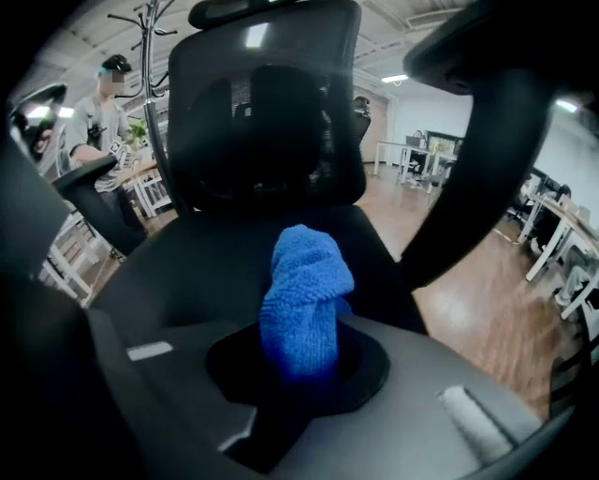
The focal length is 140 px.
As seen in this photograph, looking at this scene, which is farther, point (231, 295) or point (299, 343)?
point (231, 295)

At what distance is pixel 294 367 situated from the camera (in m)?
0.061

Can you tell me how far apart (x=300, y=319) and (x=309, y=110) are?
31.3 centimetres

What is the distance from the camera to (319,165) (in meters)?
0.278

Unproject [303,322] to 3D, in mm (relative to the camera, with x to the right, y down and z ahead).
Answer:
(1, 43, 67)

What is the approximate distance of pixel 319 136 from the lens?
0.784ft

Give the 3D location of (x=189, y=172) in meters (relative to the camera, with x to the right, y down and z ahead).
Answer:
(-0.274, -0.163, 0.273)

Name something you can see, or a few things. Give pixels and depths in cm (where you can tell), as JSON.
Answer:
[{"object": "cloth", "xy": [304, 300], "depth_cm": 6.9}, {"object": "seat", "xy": [187, 273], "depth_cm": 19.6}, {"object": "mesh backrest", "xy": [268, 113]}]

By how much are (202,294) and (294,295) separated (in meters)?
0.179

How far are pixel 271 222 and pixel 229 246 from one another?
3.60 inches

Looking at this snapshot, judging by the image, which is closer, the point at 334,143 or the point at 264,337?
the point at 264,337

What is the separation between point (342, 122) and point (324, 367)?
33.5 centimetres

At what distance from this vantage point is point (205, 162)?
26.1cm

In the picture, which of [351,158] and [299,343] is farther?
[351,158]

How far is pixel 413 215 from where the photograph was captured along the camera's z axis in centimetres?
141.3

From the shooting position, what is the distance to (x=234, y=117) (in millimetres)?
213

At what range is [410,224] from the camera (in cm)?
126.9

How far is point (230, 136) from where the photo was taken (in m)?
0.233
